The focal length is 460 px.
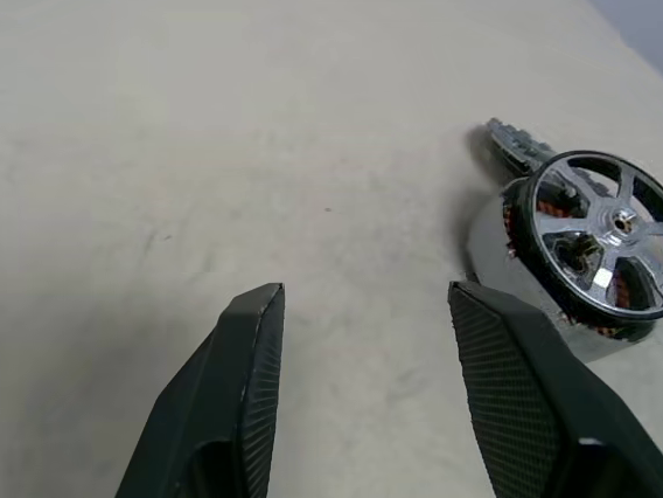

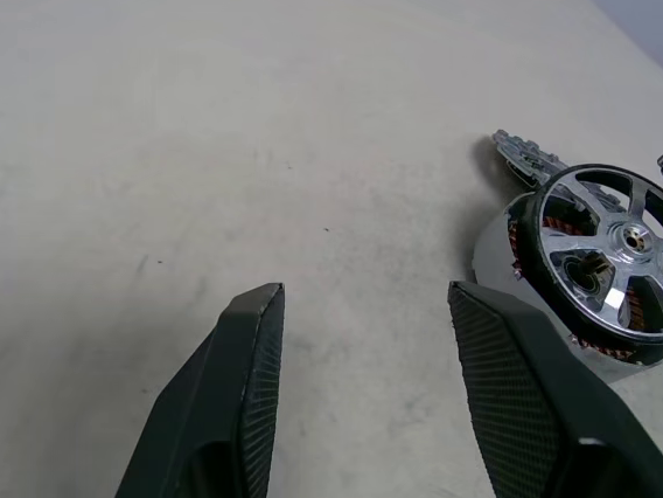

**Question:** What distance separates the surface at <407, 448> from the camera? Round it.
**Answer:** approximately 13 centimeters

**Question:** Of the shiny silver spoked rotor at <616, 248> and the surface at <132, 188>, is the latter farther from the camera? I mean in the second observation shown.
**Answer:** no

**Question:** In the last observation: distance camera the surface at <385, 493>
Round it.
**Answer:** approximately 12 centimeters

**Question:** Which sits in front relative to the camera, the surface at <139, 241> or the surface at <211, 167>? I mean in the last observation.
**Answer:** the surface at <139, 241>

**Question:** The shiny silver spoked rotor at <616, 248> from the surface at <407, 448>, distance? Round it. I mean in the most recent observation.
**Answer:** approximately 11 centimeters

